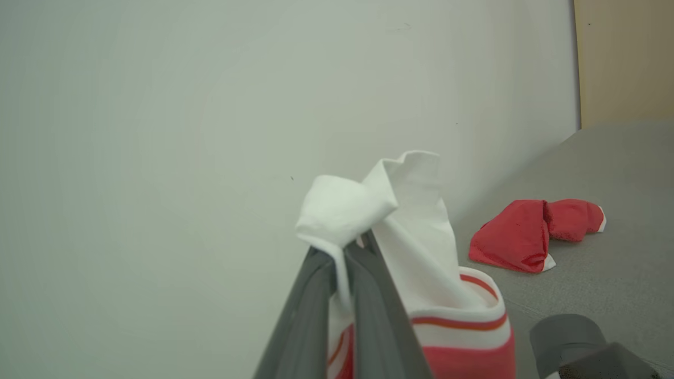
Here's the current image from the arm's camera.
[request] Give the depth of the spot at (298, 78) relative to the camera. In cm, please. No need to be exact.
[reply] About 59 centimetres from the camera.
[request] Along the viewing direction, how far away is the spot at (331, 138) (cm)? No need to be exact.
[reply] Depth: 65 centimetres.
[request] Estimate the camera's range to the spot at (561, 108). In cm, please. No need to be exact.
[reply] 118 centimetres or so.
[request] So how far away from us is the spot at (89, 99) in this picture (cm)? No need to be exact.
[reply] Its depth is about 42 centimetres.
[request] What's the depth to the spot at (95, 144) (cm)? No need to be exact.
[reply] 44 centimetres, roughly.
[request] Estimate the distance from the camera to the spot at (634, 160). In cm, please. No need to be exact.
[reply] Somewhere near 65 centimetres.
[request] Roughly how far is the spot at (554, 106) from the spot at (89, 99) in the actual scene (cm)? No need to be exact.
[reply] About 150 centimetres, straight-line.
